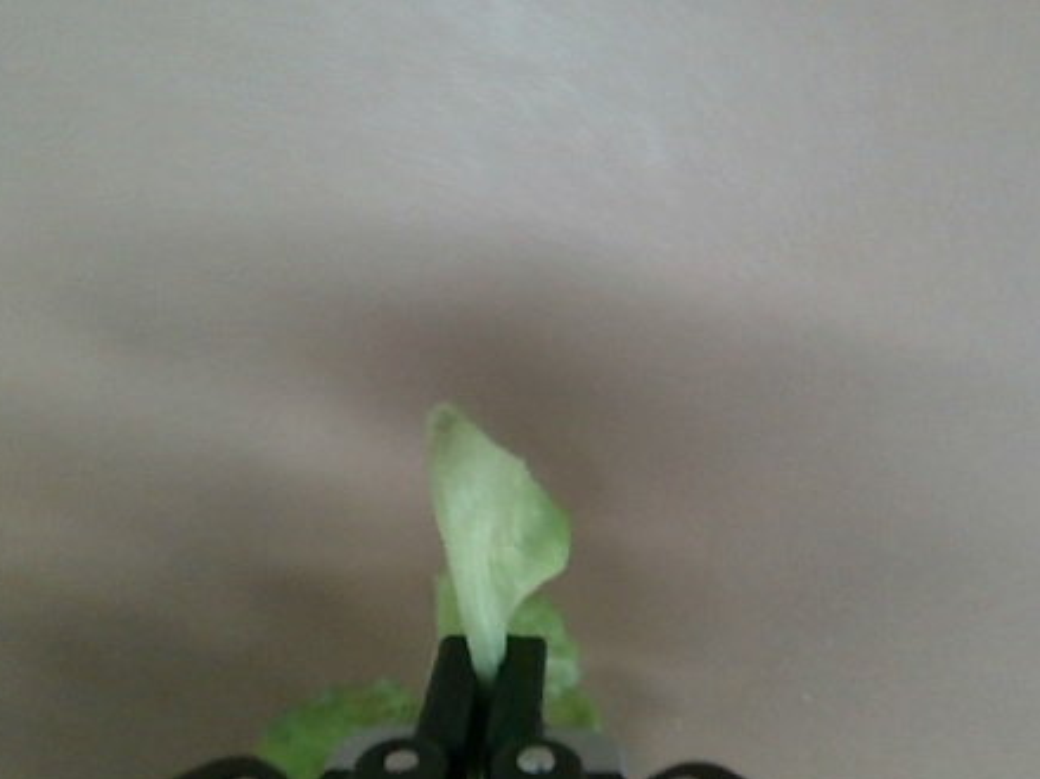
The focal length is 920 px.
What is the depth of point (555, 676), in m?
0.175
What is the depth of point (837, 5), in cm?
21.7
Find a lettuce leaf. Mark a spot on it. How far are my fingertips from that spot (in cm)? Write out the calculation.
Where the fingertips would meet: at (497, 695), depth ≈ 16.4 cm
Lettuce leaf: at (493, 541), depth ≈ 16.0 cm
Ahead = object depth - fingertip depth = 16.0 - 16.4 = -0.4 cm
Right of the fingertips ≈ 0.0 cm
Down from the fingertips ≈ -2.8 cm
Straight-line distance = sqrt(ahead^2 + right^2 + down^2) = sqrt((-0.4)^2 + 0.0^2 + (-2.8)^2) = 2.8 cm
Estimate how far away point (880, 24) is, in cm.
21.8
